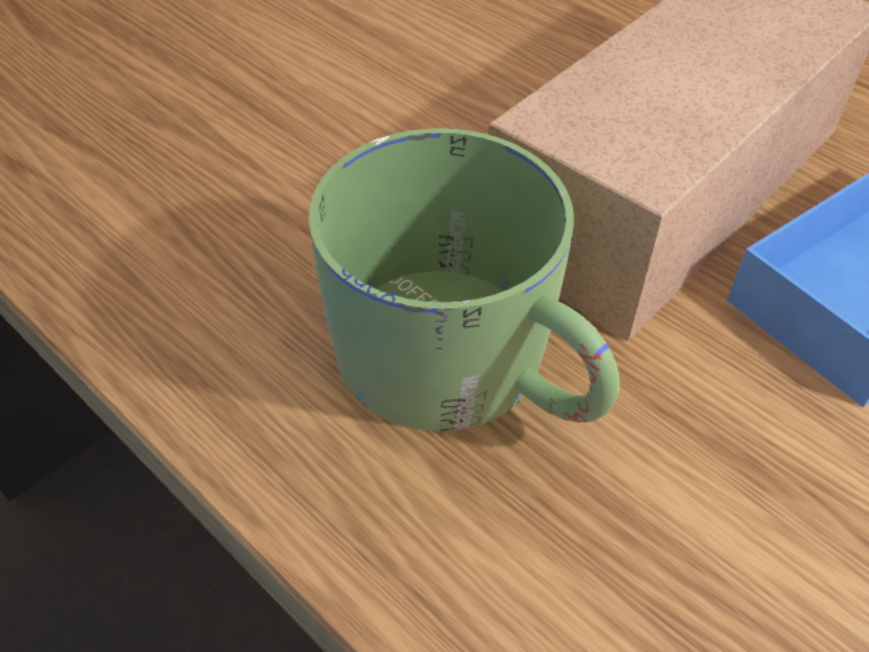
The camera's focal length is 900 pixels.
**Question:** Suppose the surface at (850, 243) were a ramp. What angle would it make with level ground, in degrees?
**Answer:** roughly 0 degrees

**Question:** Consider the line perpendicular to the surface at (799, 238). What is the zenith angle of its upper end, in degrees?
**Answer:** roughly 90 degrees

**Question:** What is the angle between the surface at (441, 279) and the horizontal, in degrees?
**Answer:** roughly 0 degrees

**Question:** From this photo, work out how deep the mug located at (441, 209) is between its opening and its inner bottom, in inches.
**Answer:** roughly 2.9 inches

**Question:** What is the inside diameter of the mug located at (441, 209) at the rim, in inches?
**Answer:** roughly 3.5 inches

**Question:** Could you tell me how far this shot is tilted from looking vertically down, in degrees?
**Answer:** roughly 40 degrees

